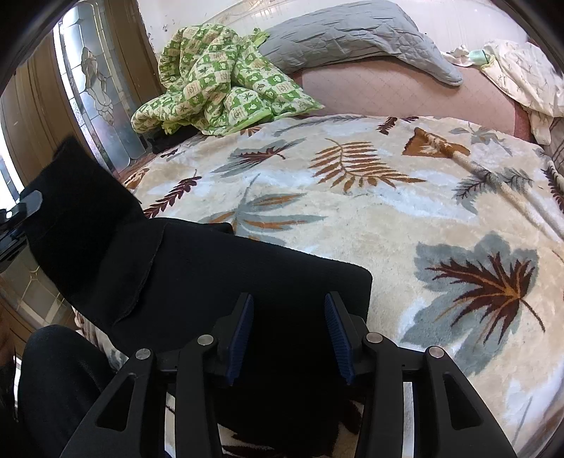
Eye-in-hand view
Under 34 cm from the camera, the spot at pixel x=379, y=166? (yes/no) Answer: Yes
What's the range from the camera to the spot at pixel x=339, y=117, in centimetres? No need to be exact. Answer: 44 cm or so.
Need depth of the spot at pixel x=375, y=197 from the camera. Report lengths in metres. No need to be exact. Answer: It's about 0.21 m away.
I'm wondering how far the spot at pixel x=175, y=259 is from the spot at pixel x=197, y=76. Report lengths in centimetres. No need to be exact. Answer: About 55 cm.
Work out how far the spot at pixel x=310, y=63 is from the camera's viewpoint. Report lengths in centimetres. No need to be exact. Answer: 45 cm.
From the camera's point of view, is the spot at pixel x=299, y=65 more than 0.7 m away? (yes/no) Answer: No
